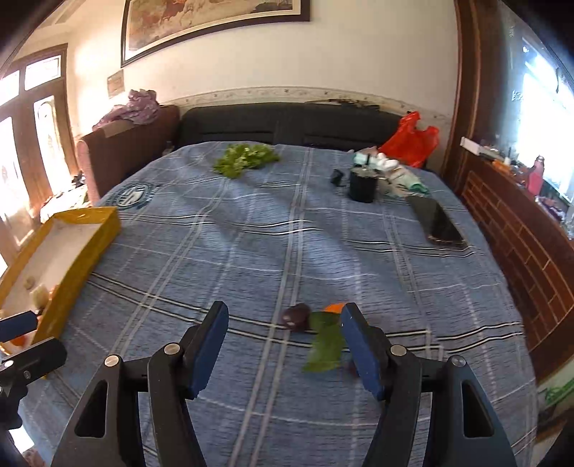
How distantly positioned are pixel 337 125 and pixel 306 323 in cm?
142.1

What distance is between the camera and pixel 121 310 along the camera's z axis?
19.8cm

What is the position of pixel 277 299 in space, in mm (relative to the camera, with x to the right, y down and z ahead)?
(-7, 54, 226)

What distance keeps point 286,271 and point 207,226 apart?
141mm

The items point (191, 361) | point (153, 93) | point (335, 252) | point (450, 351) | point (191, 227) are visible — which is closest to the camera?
point (191, 361)

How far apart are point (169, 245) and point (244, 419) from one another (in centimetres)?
24.6

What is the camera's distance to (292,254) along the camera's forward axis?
0.912 ft

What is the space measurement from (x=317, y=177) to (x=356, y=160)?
0.098 m

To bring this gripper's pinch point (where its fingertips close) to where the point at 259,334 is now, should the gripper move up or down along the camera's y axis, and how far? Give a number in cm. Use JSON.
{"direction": "down", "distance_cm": 4.4}

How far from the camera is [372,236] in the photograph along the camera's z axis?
11.97 inches

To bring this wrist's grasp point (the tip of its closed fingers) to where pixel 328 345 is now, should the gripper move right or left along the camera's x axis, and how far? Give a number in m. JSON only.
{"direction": "right", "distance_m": 0.035}

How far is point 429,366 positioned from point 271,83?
1811 millimetres

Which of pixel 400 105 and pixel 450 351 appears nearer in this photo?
pixel 450 351

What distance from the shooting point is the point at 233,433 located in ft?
0.393

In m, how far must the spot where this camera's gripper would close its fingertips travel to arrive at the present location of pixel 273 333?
0.079

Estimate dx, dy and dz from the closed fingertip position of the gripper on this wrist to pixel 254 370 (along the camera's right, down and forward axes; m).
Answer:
(-0.026, 0.068, 0.037)

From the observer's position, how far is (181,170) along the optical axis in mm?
501

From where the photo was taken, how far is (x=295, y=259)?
271mm

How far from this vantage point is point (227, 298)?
0.736 feet

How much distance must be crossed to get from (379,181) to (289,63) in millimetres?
1488

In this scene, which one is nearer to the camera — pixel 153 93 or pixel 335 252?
pixel 335 252

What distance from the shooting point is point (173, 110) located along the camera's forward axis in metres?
1.439

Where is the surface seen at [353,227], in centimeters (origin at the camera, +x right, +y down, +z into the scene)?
(10.5, -3.1, 32.0)

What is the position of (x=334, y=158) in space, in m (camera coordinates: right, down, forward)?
(0.136, -0.239, 0.549)

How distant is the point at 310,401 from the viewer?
0.145m

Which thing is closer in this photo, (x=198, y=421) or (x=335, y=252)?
(x=198, y=421)

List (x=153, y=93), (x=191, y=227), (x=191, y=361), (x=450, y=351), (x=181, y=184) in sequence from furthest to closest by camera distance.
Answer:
(x=153, y=93), (x=181, y=184), (x=191, y=227), (x=450, y=351), (x=191, y=361)
